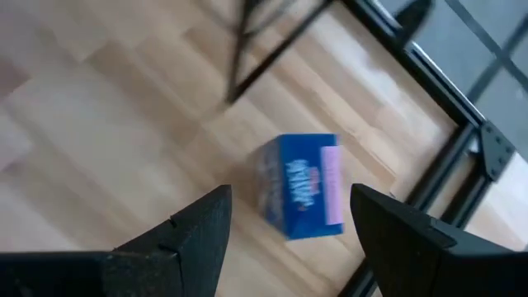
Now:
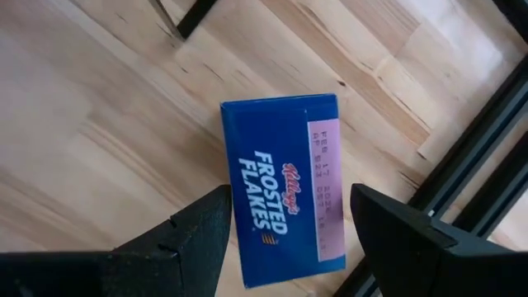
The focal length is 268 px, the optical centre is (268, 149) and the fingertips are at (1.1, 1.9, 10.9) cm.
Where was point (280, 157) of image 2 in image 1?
[309, 163]
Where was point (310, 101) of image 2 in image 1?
[322, 136]
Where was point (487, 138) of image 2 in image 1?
[435, 180]
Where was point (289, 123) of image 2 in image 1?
[311, 145]
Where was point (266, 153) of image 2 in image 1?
[301, 160]
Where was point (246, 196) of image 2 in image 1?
[287, 183]
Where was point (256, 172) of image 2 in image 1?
[294, 170]
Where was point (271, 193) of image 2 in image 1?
[302, 182]
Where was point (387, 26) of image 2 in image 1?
[363, 106]
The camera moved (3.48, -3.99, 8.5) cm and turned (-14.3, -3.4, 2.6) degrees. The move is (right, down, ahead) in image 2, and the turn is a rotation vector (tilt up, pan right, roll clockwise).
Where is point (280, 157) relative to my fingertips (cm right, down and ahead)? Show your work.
In image 1: (309, 163)
Lens distortion: small
Corrected for the turn = (309, 163) rotated by (14.3, 3.4, -2.6) degrees = (326, 93)
Disparity in y = 93 - 157 = -64 px
Pixels from centre = 93 - 149 = -56 px
Depth = (focal length * move down - pixels from centre * move ahead) / disparity = (268 * (-3.99) - (-56) * 8.5) / (-64) = (-1069.32 - (-476)) / (-64) = -593.32 / (-64) = 9.3 cm
Right of the camera = (x - centre x) * depth / focal length = (280 - 268) * 9.3 / 268 = 0.4 cm
Down from the camera = (y - centre y) * depth / focal length = (157 - 149) * 9.3 / 268 = 0.3 cm
From the fingertips = (right, down, depth) - fingertips = (0.4, 0.3, 9.3) - (1.1, 1.9, 10.9) = (-0.7, -1.6, -1.6) cm
Between the fingers? no
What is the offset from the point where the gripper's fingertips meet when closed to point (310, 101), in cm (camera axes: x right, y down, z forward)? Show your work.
In image 1: (322, 136)
Lens distortion: small
Corrected for the turn = (322, 136) rotated by (14.3, 3.4, -2.6) degrees = (340, 63)
Disparity in y = 63 - 101 = -38 px
Pixels from centre = 63 - 149 = -86 px
Depth = (focal length * move down - pixels from centre * move ahead) / disparity = (268 * (-3.99) - (-86) * 8.5) / (-38) = (-1069.32 - (-731)) / (-38) = -338.32 / (-38) = 8.9 cm
Right of the camera = (x - centre x) * depth / focal length = (310 - 268) * 8.9 / 268 = 1.4 cm
Down from the camera = (y - centre y) * depth / focal length = (101 - 149) * 8.9 / 268 = -1.6 cm
From the fingertips = (right, down, depth) - fingertips = (1.4, -1.6, 8.9) - (1.1, 1.9, 10.9) = (0.3, -3.5, -2.0) cm
Between the fingers? no
